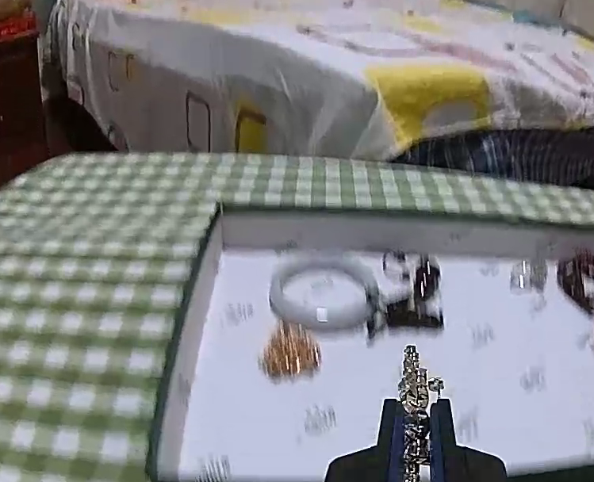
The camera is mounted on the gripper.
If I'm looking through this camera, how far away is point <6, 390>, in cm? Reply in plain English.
In this image, the depth of point <6, 390> is roughly 24.2 cm.
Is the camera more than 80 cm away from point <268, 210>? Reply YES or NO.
NO
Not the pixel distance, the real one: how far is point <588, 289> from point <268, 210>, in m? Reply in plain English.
The 3D distance between point <588, 289> and point <268, 210> comes to 0.244 m.
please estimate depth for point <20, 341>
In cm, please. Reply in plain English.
Point <20, 341> lies at roughly 27.5 cm from the camera.
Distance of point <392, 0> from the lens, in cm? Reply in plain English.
In camera coordinates, point <392, 0> has a depth of 156.5 cm.
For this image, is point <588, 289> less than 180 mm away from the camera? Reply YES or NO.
NO
